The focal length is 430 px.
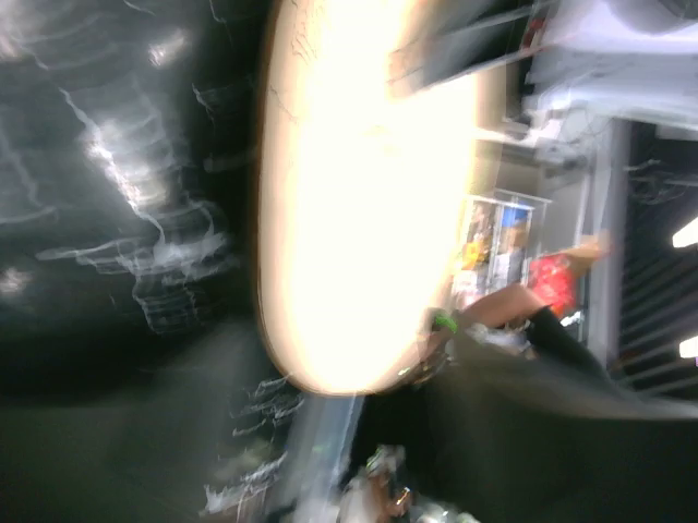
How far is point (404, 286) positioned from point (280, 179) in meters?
0.123

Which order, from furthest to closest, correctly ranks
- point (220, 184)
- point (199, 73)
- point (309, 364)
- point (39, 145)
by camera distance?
point (309, 364) > point (220, 184) > point (199, 73) > point (39, 145)

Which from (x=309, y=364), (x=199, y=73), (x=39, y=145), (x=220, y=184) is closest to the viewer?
(x=39, y=145)

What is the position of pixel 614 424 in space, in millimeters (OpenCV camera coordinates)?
(41, 24, 65)

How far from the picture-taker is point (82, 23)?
0.224ft

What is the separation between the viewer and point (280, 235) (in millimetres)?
136

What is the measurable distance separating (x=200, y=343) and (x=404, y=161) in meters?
0.147

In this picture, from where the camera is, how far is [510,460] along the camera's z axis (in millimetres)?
105

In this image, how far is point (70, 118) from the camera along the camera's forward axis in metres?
0.070

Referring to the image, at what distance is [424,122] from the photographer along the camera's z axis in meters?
0.234

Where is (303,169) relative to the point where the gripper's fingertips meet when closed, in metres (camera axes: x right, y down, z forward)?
(-0.015, -0.054, 0.002)

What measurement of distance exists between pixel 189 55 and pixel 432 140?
0.567 ft

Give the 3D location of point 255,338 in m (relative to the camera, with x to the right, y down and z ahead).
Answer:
(-0.041, 0.031, 0.184)

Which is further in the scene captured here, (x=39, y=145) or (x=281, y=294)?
(x=281, y=294)

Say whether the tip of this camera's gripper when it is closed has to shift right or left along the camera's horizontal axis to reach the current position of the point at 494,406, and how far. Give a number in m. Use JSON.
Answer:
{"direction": "right", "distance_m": 0.041}

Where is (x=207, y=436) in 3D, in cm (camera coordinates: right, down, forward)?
(-4.4, 5.2, 12.9)

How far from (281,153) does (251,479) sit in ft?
0.599

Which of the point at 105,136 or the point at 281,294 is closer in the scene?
the point at 105,136

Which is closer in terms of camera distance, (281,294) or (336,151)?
(281,294)

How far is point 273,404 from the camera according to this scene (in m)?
0.236

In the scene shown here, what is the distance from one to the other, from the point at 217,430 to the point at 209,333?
57mm

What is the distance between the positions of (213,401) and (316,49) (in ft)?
0.399

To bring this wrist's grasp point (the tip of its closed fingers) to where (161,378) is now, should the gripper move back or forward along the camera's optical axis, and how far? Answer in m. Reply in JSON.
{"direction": "back", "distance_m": 0.053}

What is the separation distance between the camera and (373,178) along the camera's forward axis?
0.201m

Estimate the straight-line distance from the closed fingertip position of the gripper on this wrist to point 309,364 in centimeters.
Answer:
3.0

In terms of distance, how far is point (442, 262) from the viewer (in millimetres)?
279

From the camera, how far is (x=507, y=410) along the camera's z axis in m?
0.107
